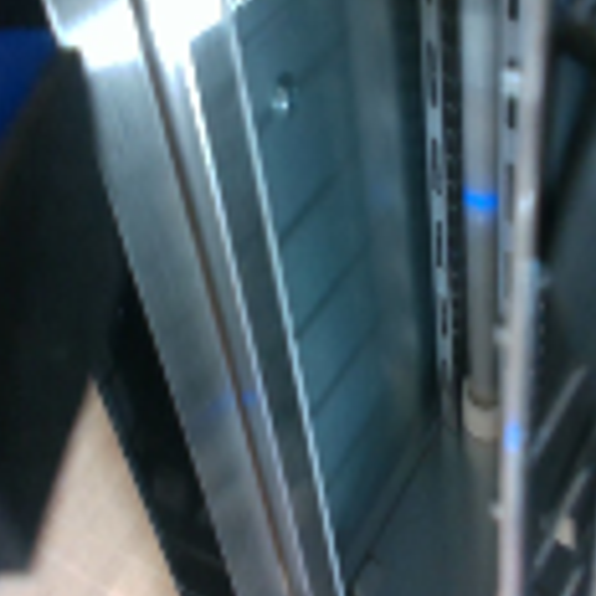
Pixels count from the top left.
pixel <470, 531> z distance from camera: 218 mm
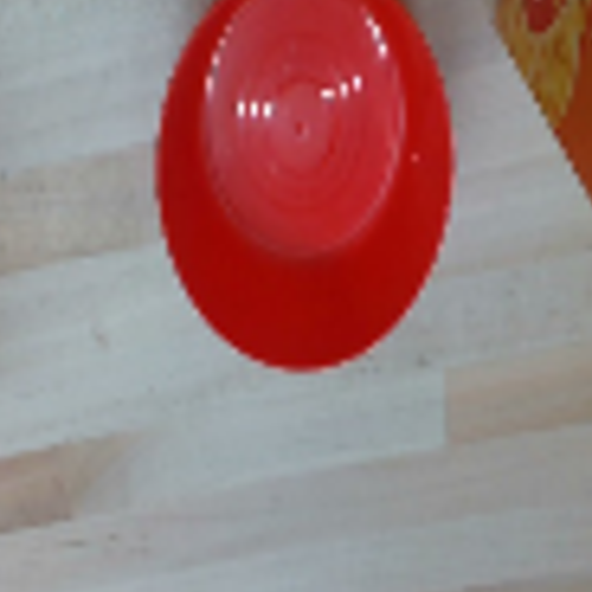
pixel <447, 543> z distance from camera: 415 mm
